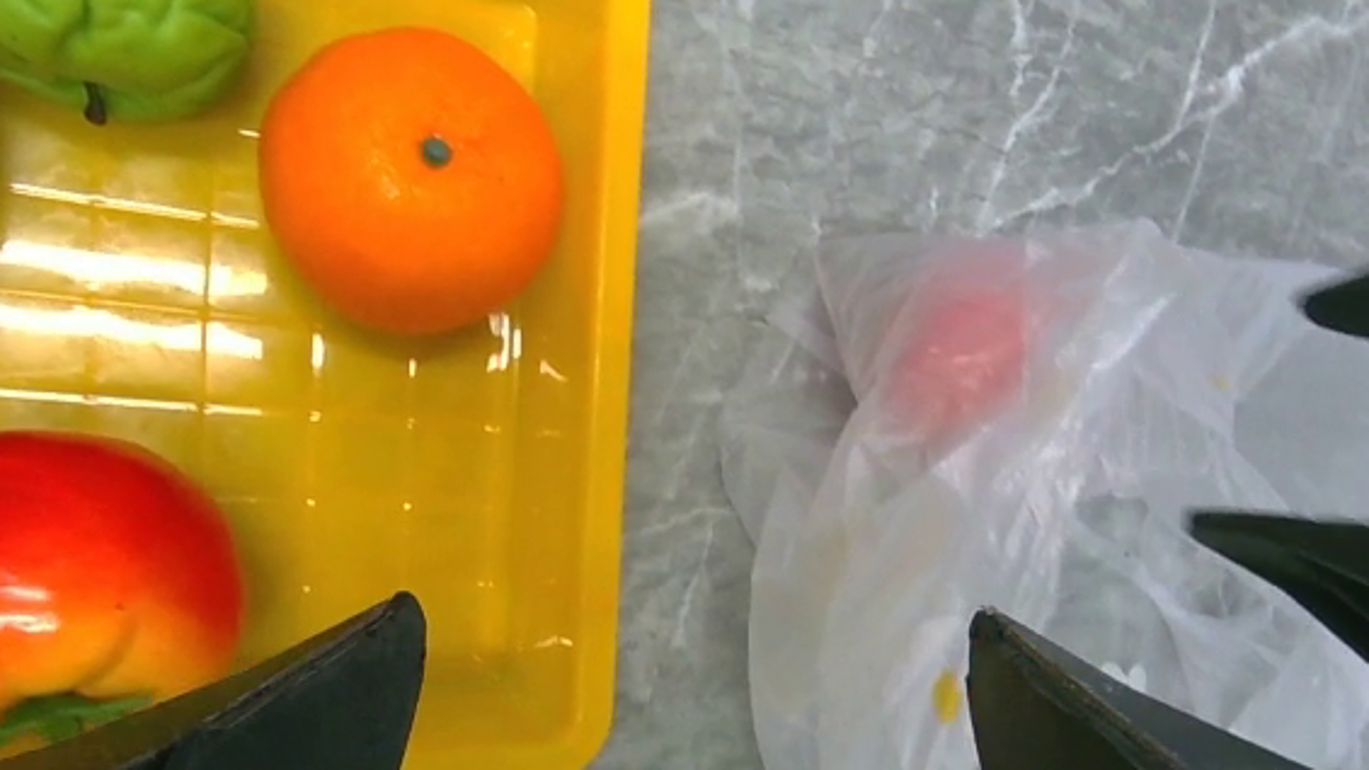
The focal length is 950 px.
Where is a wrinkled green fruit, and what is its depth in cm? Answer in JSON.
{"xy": [100, 13], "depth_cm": 20.1}
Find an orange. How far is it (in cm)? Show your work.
Location: (413, 177)
Edges: (303, 277), (518, 82)
Size in the image = sqrt((518 - 303)**2 + (277 - 82)**2) = 290 px
Physical size ~ 7.3 cm
Depth = focal length * physical size / size in the image = 950 * 7.3 / 290 = 23.9 cm
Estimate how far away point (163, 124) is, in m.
0.26
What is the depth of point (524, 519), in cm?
29.5
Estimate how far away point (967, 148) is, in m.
0.39
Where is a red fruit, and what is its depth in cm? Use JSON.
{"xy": [81, 570], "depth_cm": 19.4}
